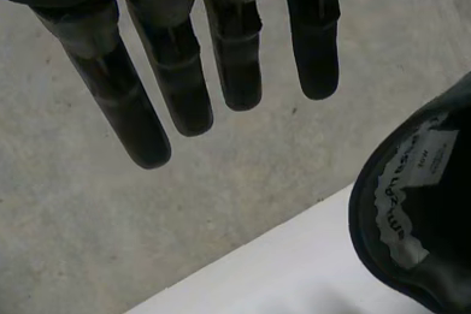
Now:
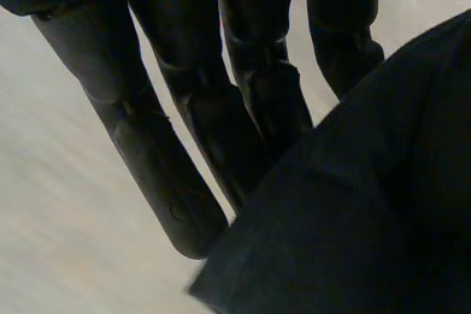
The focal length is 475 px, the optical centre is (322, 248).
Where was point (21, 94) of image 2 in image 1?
out of view
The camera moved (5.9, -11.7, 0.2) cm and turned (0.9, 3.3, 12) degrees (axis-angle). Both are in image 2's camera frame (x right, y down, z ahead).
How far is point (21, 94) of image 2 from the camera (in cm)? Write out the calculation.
Match in image 1: out of view, so can't triangulate
Depth ≈ 43.1 cm
